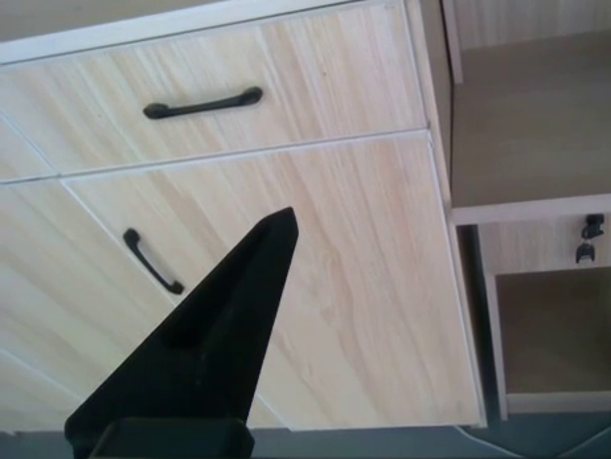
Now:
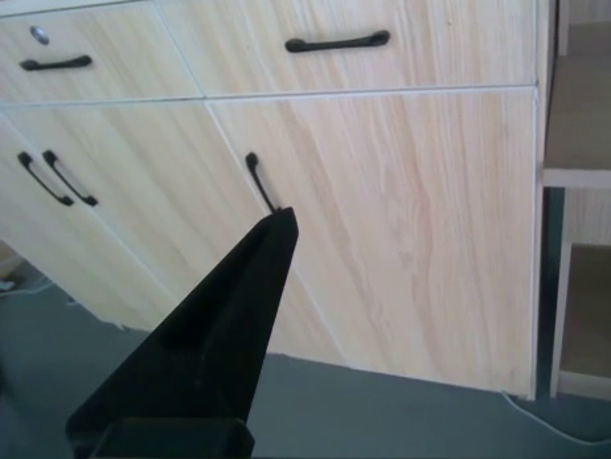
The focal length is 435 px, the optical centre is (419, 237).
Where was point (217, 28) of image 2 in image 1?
[58, 99]
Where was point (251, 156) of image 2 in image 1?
[130, 233]
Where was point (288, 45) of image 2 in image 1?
[148, 111]
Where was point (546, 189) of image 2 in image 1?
[459, 228]
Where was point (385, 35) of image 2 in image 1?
[257, 92]
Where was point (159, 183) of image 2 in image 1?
[24, 273]
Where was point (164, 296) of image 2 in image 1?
[59, 393]
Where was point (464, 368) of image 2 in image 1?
[410, 411]
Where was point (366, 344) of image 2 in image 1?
[302, 405]
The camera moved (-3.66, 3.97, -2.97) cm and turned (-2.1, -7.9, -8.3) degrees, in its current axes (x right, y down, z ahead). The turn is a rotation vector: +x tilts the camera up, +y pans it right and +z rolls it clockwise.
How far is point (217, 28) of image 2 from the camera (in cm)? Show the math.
Same point in image 1: (58, 99)
Lens distortion: small
With the camera's turn undone = (58, 99) rotated by (2.1, 7.9, 8.3) degrees = (167, 52)
Disparity in x = 167 − 217 = -50 px
Pixels from centre = 167 − 419 = -252 px
Depth = (focal length × move right − pixels from centre × move ahead) / disparity = (435 × (-3.66) − (-252) × (-2.97)) / (-50) = (-1592.1 − 748.44) / (-50) = -2340.54 / (-50) = 46.8 cm
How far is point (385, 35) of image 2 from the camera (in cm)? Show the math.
Same point in image 1: (257, 92)
Lens distortion: small
With the camera's turn undone = (257, 92) rotated by (2.1, 7.9, 8.3) degrees = (343, 63)
Disparity in x = 343 − 385 = -42 px
Pixels from centre = 343 − 419 = -76 px
Depth = (focal length × move right − pixels from centre × move ahead) / disparity = (435 × (-3.66) − (-76) × (-2.97)) / (-42) = (-1592.1 − 225.72) / (-42) = -1817.82 / (-42) = 43.3 cm
